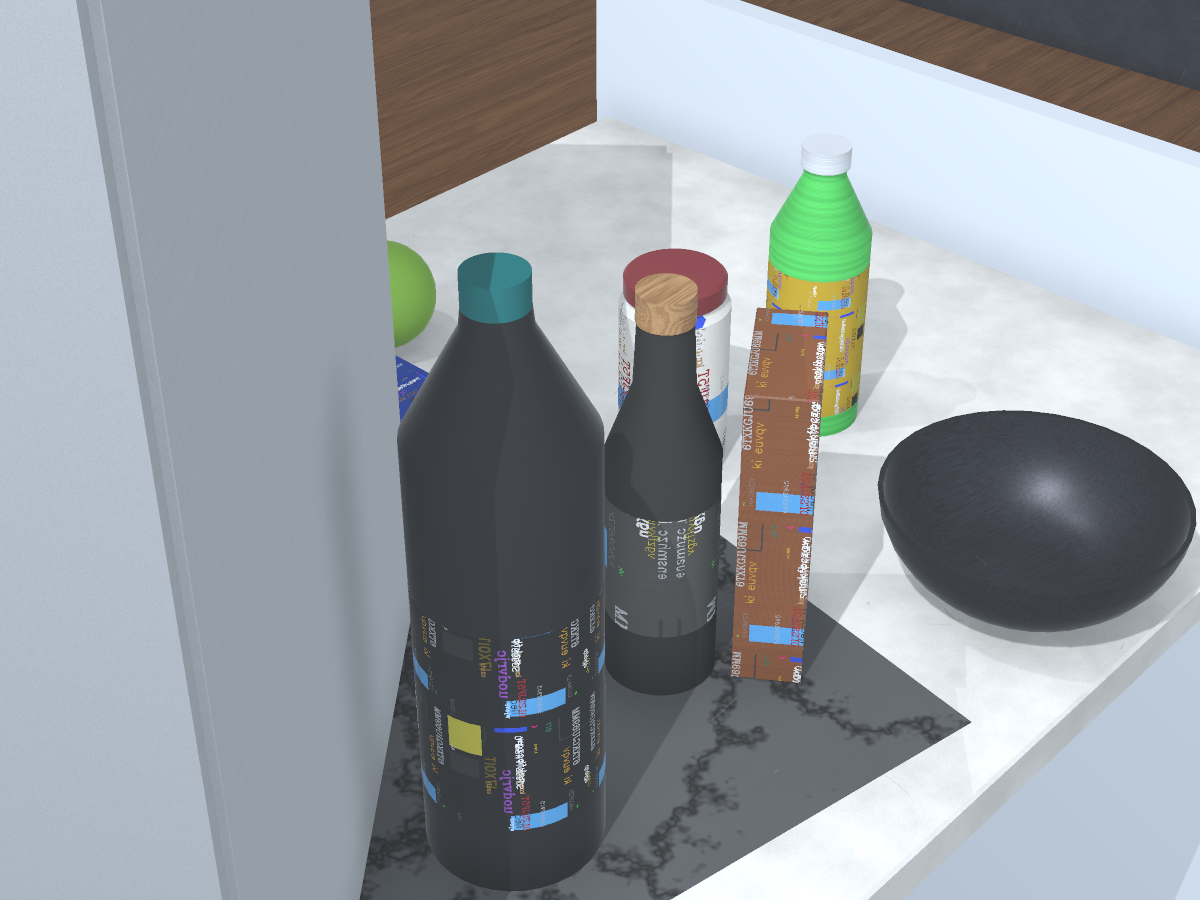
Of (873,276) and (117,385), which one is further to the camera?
(873,276)

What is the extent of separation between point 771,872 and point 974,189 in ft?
2.073

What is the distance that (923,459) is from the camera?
1.147 m

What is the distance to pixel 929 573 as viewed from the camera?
1050mm

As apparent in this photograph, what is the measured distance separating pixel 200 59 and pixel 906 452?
0.637 meters

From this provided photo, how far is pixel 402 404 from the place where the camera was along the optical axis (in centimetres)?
120.8

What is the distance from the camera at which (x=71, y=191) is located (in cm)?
50.0

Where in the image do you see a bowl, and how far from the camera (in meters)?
(1034, 518), 1.157 meters

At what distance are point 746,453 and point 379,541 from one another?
0.611 feet

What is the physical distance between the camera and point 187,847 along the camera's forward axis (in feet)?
2.081

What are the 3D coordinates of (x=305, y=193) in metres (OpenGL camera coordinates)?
(-0.113, 0.098, -0.754)

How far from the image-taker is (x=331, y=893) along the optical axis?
845mm

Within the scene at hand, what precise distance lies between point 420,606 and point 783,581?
23.3 cm

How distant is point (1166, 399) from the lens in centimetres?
127.8

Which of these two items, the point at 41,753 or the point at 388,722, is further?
the point at 388,722

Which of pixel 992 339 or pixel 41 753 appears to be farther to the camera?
pixel 992 339

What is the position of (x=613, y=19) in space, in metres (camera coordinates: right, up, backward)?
(0.011, 0.346, -1.581)

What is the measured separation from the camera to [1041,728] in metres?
1.021
